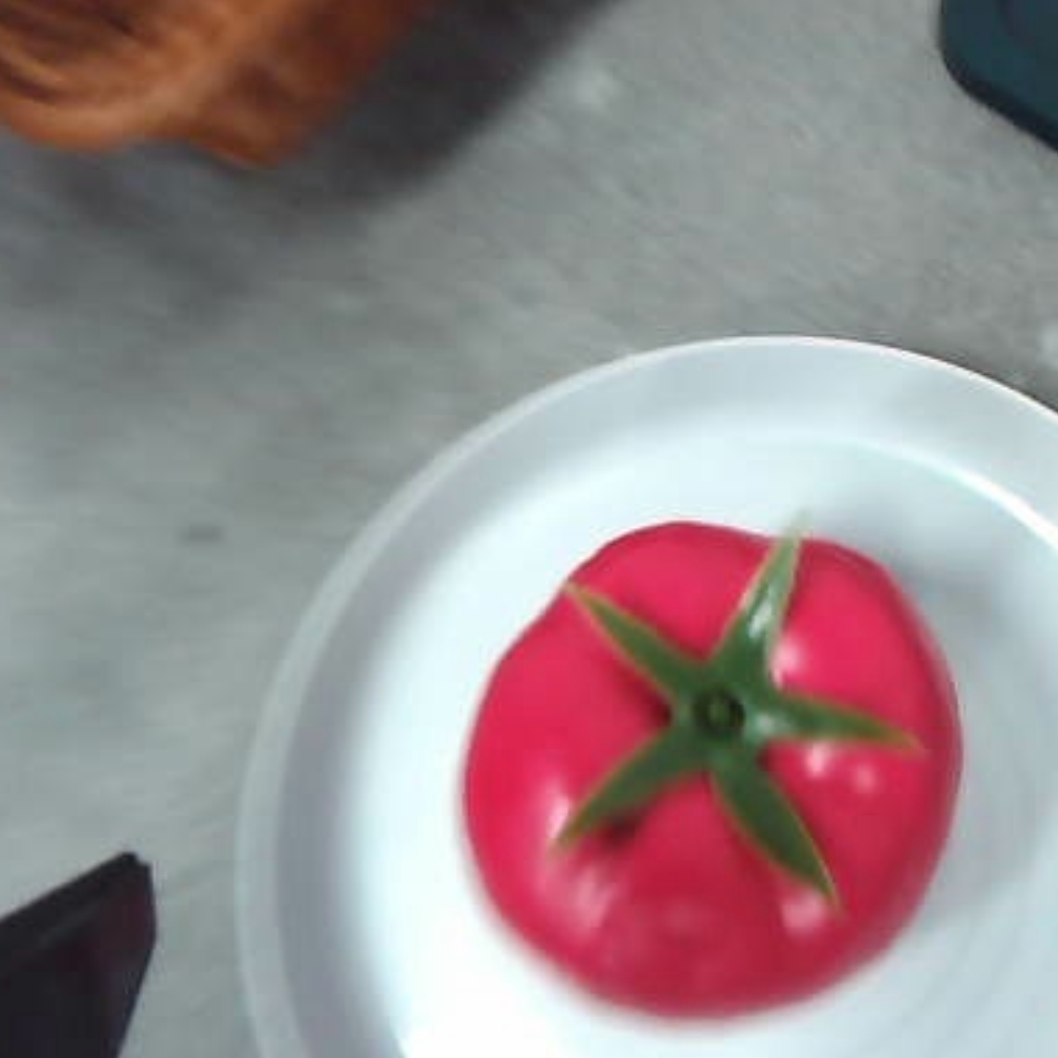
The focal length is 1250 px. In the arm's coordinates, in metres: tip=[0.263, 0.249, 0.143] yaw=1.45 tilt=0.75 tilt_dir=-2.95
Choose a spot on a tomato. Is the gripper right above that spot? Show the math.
Tomato: at (716, 744)
Going straight down, the gripper lands at: (726, 931)
Gap right in the picture: about 0.000 m
Gap up in the picture: about 0.025 m
Picture right, in the arm's axes = (cos(yaw), sin(yaw)) = (cos(1.45), sin(1.45)) = (0.121, 0.993)
Picture up, in the arm's axes = (-sin(yaw), cos(yaw)) = (-0.993, 0.121)
Move = gap right * picture right + gap up * picture up = 0.000 * (0.121, 0.993) + 0.025 * (-0.993, 0.121) = (-0.025, 0.003) m
Target = tip + move = (0.263, 0.249) + (-0.025, 0.003) = (0.238, 0.252) m
Distance to move = sqrt((-0.025)^2 + 0.003^2) = 0.025 m
Lined up (within 0.02 m)? 0.025 >= 0.02, so no
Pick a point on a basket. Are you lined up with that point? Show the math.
Basket: at (221, 37)
Going straight down, the gripper lands at: (726, 931)
Gap right in the picture: about -0.096 m
Gap up in the picture: about 0.171 m
Picture right, in the arm's axes = (cos(yaw), sin(yaw)) = (cos(1.45), sin(1.45)) = (0.121, 0.993)
Picture up, in the arm's axes = (-sin(yaw), cos(yaw)) = (-0.993, 0.121)
Move = gap right * picture right + gap up * picture up = -0.096 * (0.121, 0.993) + 0.171 * (-0.993, 0.121) = (-0.181, -0.075) m
Target = tip + move = (0.263, 0.249) + (-0.181, -0.075) = (0.082, 0.174) m
Distance to move = sqrt((-0.181)^2 + (-0.075)^2) = 0.196 m
Lined up (within 0.02 m)? 0.196 >= 0.02, so no
